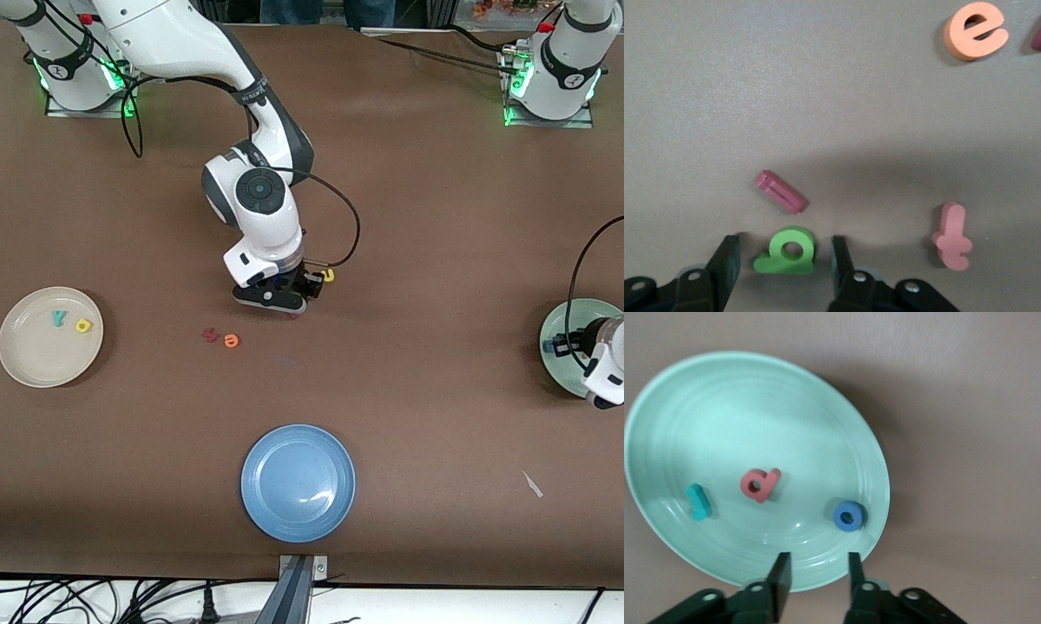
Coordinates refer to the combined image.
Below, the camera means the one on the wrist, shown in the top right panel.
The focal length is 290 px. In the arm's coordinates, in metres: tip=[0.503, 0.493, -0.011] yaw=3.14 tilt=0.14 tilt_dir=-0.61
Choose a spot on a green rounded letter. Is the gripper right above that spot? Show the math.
Green rounded letter: at (790, 252)
Spot straight below the gripper: (786, 251)
Offset right in the picture ≈ 0.003 m
Offset up in the picture ≈ 0.002 m
Picture right, in the arm's axes = (cos(yaw), sin(yaw)) = (cos(3.14), sin(3.14)) = (-1.000, 0.002)
Picture up, in the arm's axes = (-sin(yaw), cos(yaw)) = (-0.002, -1.000)
Move = offset right × picture right + offset up × picture up = 0.003 × (-1.000, 0.002) + 0.002 × (-0.002, -1.000) = (-0.003, -0.002) m
Goal = tip + move = (0.503, 0.493) + (-0.003, -0.002) = (0.500, 0.491) m
Distance to move = √((-0.003)² + (-0.002)²) = 0.004 m
Lined up (within 0.02 m)? 0.004 < 0.02, so yes
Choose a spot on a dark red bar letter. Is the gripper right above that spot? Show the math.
Dark red bar letter: at (780, 191)
Spot straight below the gripper: (786, 251)
Offset right in the picture ≈ 0.000 m
Offset up in the picture ≈ 0.038 m
Picture right, in the arm's axes = (cos(yaw), sin(yaw)) = (cos(3.14), sin(3.14)) = (-1.000, 0.002)
Picture up, in the arm's axes = (-sin(yaw), cos(yaw)) = (-0.002, -1.000)
Move = offset right × picture right + offset up × picture up = 0.000 × (-1.000, 0.002) + 0.038 × (-0.002, -1.000) = (0.000, -0.038) m
Goal = tip + move = (0.503, 0.493) + (0.000, -0.038) = (0.503, 0.455) m
Distance to move = √(0.000² + (-0.038)²) = 0.038 m
Lined up (within 0.02 m)? 0.038 ≥ 0.02, so no
